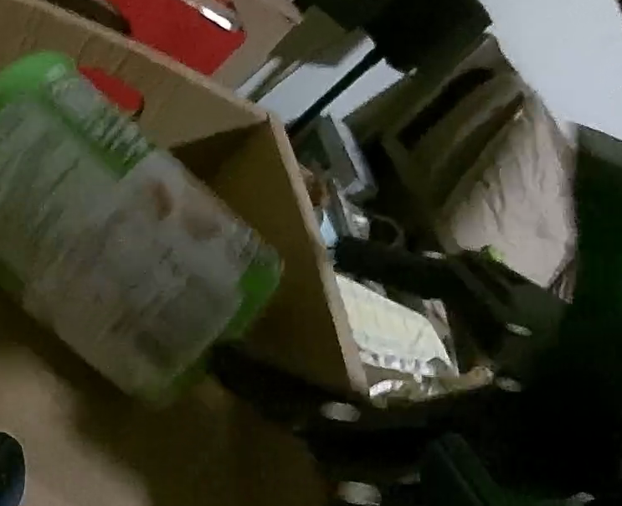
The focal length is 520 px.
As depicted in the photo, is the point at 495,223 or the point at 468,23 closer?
the point at 468,23

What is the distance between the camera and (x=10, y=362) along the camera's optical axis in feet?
0.665

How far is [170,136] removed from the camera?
32.7cm

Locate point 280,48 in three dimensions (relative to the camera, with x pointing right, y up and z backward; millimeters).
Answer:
(-55, 450, -1075)

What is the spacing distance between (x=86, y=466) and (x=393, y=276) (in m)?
0.165

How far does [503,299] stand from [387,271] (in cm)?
5.5

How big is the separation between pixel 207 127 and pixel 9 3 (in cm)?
15.1

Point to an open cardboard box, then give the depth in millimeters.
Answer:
(227, 149), 347 millimeters

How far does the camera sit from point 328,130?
1.187 metres

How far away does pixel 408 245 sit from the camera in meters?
0.993

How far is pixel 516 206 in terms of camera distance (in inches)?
43.76

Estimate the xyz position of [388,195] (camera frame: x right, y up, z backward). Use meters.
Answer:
(0.166, 0.123, -1.097)

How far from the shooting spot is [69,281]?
0.172 m

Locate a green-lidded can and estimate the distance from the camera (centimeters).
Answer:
(93, 224), 17.1 centimeters

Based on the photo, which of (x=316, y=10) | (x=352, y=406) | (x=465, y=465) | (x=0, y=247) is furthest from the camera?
(x=316, y=10)

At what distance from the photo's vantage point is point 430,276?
0.227m

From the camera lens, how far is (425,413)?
14.2cm

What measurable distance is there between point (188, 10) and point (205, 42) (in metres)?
0.046
